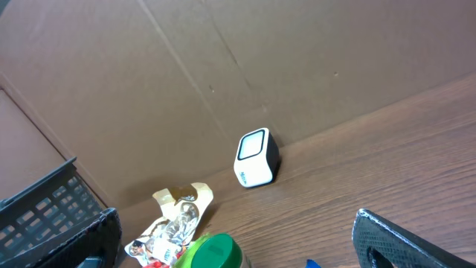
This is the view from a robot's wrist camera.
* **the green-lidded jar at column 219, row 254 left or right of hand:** Left.
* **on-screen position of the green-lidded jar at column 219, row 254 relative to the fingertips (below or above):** Below.
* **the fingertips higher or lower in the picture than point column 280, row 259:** Higher.
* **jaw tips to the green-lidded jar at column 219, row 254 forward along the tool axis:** 5.6 in.
